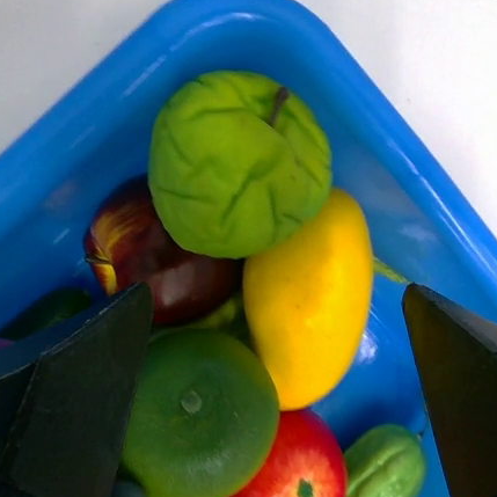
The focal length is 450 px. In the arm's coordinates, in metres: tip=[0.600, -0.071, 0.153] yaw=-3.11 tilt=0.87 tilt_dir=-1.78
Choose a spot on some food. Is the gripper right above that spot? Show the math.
Food: at (240, 160)
Where the gripper would land: (244, 277)
Gap right in the image: about -0.014 m
Gap up in the image: about 0.045 m
Image right, in the arm's axes = (cos(yaw), sin(yaw)) = (cos(-3.11), sin(-3.11)) = (-1.000, -0.032)
Image up, in the arm's axes = (-sin(yaw), cos(yaw)) = (0.032, -1.000)
Move = gap right * image right + gap up * image up = -0.014 * (-1.000, -0.032) + 0.045 * (0.032, -1.000) = (0.015, -0.045) m
Target = tip + move = (0.600, -0.071) + (0.015, -0.045) = (0.615, -0.116) m
Distance to move = sqrt(0.015^2 + (-0.045)^2) = 0.047 m
Lined up (within 0.02 m)? 0.047 >= 0.02, so no
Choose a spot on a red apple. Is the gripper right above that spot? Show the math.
Red apple: at (129, 247)
Where the gripper would land: (244, 277)
Gap right in the image: about -0.051 m
Gap up in the image: about 0.015 m
Image right, in the arm's axes = (cos(yaw), sin(yaw)) = (cos(-3.11), sin(-3.11)) = (-1.000, -0.032)
Image up, in the arm's axes = (-sin(yaw), cos(yaw)) = (0.032, -1.000)
Move = gap right * image right + gap up * image up = -0.051 * (-1.000, -0.032) + 0.015 * (0.032, -1.000) = (0.051, -0.013) m
Target = tip + move = (0.600, -0.071) + (0.051, -0.013) = (0.651, -0.084) m
Distance to move = sqrt(0.051^2 + (-0.013)^2) = 0.053 m
Lined up (within 0.02 m)? 0.053 >= 0.02, so no
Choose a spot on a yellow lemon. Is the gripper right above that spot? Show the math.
Yellow lemon: at (306, 286)
Where the gripper would land: (244, 277)
Gap right in the image: about 0.024 m
Gap up in the image: about -0.002 m
Image right, in the arm's axes = (cos(yaw), sin(yaw)) = (cos(-3.11), sin(-3.11)) = (-1.000, -0.032)
Image up, in the arm's axes = (-sin(yaw), cos(yaw)) = (0.032, -1.000)
Move = gap right * image right + gap up * image up = 0.024 * (-1.000, -0.032) + (-0.002) * (0.032, -1.000) = (-0.024, 0.001) m
Target = tip + move = (0.600, -0.071) + (-0.024, 0.001) = (0.576, -0.070) m
Distance to move = sqrt((-0.024)^2 + 0.001^2) = 0.024 m
Lined up (within 0.02 m)? 0.024 >= 0.02, so no
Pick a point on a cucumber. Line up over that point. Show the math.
Cucumber: at (386, 461)
Where the gripper would land: (244, 277)
Gap right in the image: about 0.094 m
Gap up in the image: about -0.116 m
Image right, in the arm's axes = (cos(yaw), sin(yaw)) = (cos(-3.11), sin(-3.11)) = (-1.000, -0.032)
Image up, in the arm's axes = (-sin(yaw), cos(yaw)) = (0.032, -1.000)
Move = gap right * image right + gap up * image up = 0.094 * (-1.000, -0.032) + (-0.116) * (0.032, -1.000) = (-0.098, 0.113) m
Target = tip + move = (0.600, -0.071) + (-0.098, 0.113) = (0.502, 0.042) m
Distance to move = sqrt((-0.098)^2 + 0.113^2) = 0.150 m
Lined up before moving (within 0.02 m)? 0.150 >= 0.02, so no
